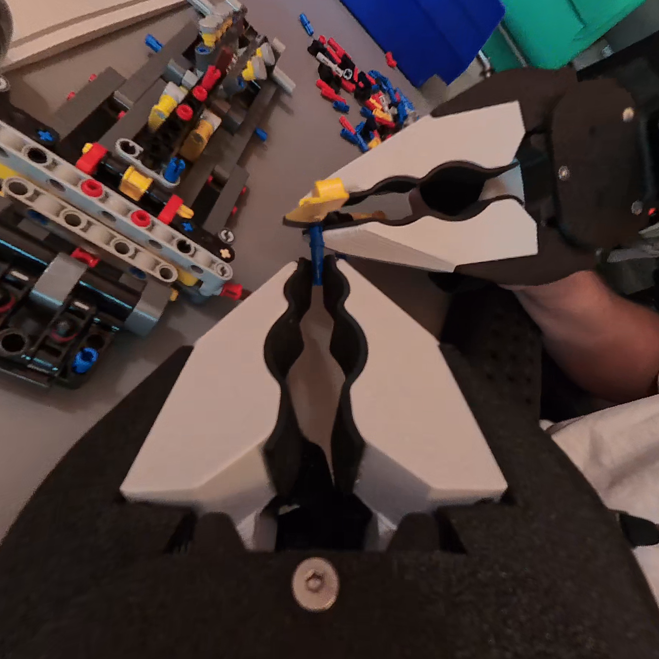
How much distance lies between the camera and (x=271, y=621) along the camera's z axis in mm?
48

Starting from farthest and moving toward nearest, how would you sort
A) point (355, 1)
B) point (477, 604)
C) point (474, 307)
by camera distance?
1. point (355, 1)
2. point (474, 307)
3. point (477, 604)

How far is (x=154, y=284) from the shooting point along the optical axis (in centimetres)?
12.4

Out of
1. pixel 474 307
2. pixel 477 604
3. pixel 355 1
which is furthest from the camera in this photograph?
pixel 355 1

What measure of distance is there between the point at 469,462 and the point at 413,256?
0.105 metres

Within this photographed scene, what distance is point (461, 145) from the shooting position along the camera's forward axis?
157 mm

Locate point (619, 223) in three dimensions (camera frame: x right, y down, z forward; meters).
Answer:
(0.131, -0.049, 0.178)

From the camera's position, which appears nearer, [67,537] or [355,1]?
[67,537]

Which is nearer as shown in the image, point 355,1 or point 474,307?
point 474,307

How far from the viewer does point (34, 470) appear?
11.1cm

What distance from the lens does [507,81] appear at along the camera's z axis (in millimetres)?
159

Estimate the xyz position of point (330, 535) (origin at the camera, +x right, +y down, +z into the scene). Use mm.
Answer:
(0, 81, 160)

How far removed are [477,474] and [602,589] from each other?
0.021 m

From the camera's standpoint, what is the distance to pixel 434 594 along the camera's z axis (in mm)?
51

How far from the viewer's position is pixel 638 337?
1.107 feet

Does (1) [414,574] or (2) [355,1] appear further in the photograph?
(2) [355,1]

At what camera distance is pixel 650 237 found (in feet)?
12.547

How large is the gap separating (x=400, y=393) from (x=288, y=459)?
0.089ft

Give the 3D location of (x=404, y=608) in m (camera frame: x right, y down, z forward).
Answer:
(0.009, 0.034, 0.049)

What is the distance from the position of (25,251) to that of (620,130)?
0.232m

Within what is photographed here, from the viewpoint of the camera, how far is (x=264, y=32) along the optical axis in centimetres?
26.3

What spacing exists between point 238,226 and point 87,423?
4.28 inches

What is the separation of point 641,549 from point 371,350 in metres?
0.266
